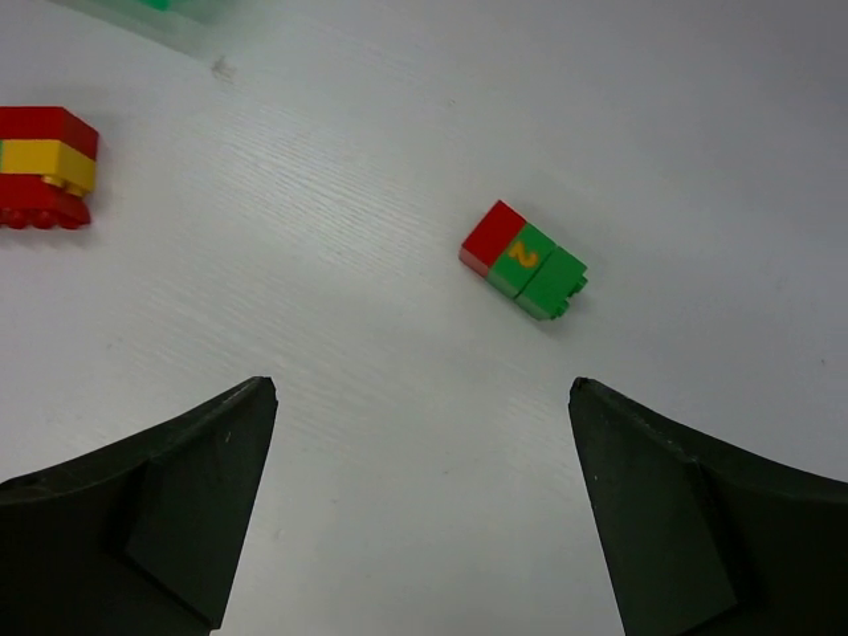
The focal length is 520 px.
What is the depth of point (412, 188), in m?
0.301
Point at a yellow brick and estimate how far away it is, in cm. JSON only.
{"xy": [45, 158], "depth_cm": 27.8}
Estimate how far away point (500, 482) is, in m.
0.281
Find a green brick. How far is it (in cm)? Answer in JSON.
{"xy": [561, 278], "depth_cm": 26.2}
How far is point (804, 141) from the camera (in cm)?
29.7
